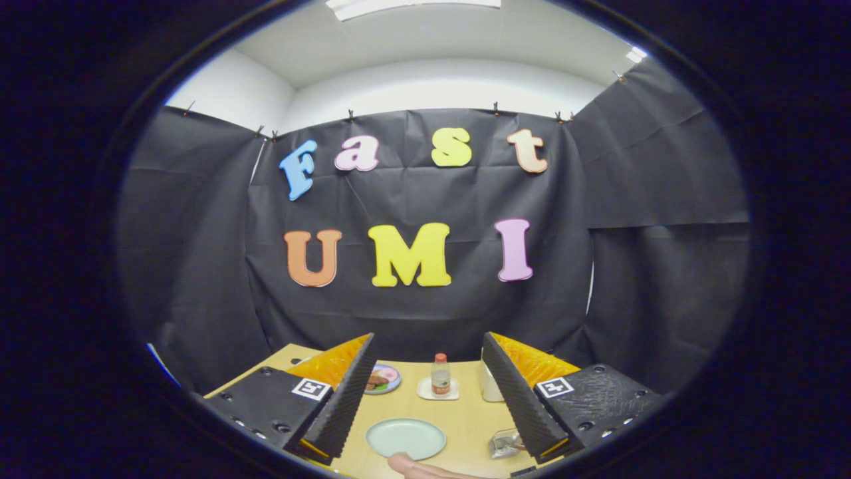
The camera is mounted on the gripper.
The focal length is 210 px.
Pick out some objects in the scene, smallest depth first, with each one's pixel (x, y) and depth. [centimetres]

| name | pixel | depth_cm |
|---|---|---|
| white container | [489, 389] | 46.1 |
| bottle with red cap | [440, 376] | 49.2 |
| white tray | [424, 386] | 58.5 |
| colorful round plate | [393, 378] | 61.8 |
| purple foam letter | [516, 267] | 86.4 |
| black curtain | [468, 171] | 87.1 |
| yellow foam letter | [451, 148] | 87.4 |
| blue foam letter | [300, 162] | 87.9 |
| yellow foam letter | [427, 251] | 88.0 |

